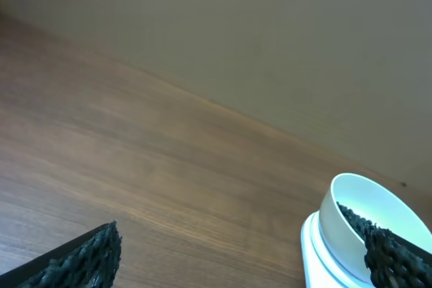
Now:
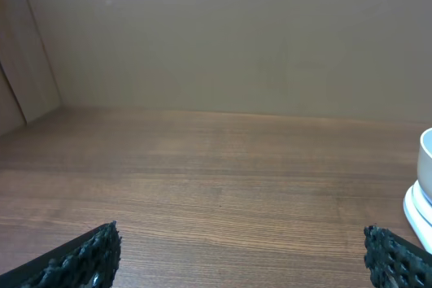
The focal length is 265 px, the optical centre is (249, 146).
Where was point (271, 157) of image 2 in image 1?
[210, 150]
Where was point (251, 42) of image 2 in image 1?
[229, 35]
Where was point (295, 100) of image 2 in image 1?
[250, 102]
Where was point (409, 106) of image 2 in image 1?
[340, 142]
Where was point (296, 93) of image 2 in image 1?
[253, 96]
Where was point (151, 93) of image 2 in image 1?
[111, 41]
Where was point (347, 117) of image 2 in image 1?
[289, 133]
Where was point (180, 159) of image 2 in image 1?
[121, 123]
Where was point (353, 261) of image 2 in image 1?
[245, 263]
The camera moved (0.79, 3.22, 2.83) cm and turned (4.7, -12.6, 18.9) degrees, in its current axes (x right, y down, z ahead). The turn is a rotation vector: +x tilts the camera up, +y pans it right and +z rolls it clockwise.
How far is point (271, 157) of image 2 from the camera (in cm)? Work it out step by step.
Match in image 1: (210, 150)
Lens distortion: small
Corrected for the turn = (210, 150) rotated by (-4.7, 12.6, -18.9) degrees = (274, 174)
Disparity in y = 174 - 157 = 17 px
Pixels from centre = 174 - 146 = 28 px
Depth = (focal length * move down - pixels from centre * move ahead) / disparity = (265 * 3.22 - 28 * 2.83) / 17 = (853.3 - 79.24) / 17 = 774.06 / 17 = 45.5 cm
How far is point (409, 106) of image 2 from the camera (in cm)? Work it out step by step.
Match in image 1: (340, 142)
Lens distortion: small
Corrected for the turn = (340, 142) rotated by (-4.7, 12.6, -18.9) degrees = (407, 122)
Disparity in y = 122 - 106 = 16 px
Pixels from centre = 122 - 146 = -24 px
Depth = (focal length * move down - pixels from centre * move ahead) / disparity = (265 * 3.22 - (-24) * 2.83) / 16 = (853.3 - (-67.92)) / 16 = 921.22 / 16 = 57.6 cm
